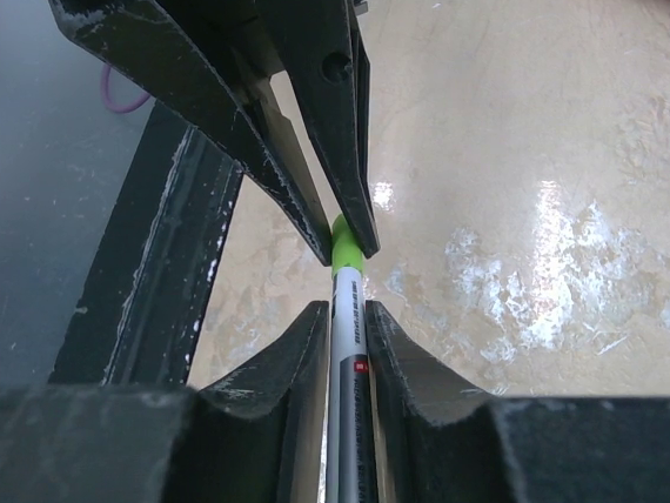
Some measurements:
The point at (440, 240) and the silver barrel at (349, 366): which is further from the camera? point at (440, 240)
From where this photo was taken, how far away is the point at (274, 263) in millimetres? 352
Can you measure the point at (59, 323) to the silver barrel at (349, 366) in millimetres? 343
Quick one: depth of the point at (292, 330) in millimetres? 113
